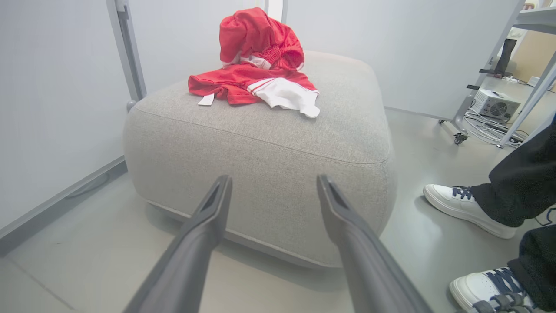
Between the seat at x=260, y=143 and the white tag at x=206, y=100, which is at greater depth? It would be the white tag.
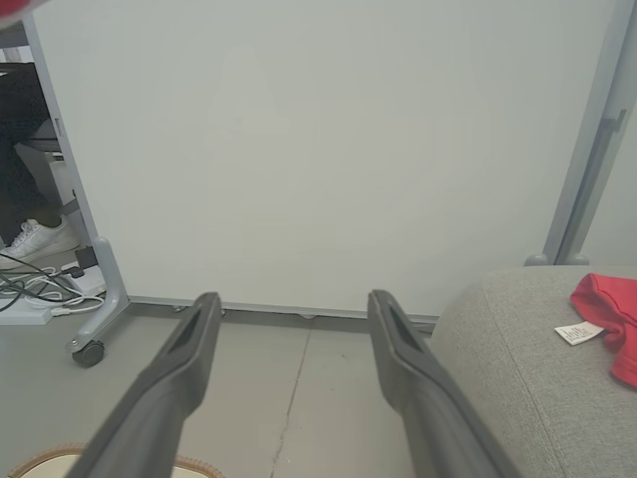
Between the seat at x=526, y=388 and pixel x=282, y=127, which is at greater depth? It would be pixel x=282, y=127.
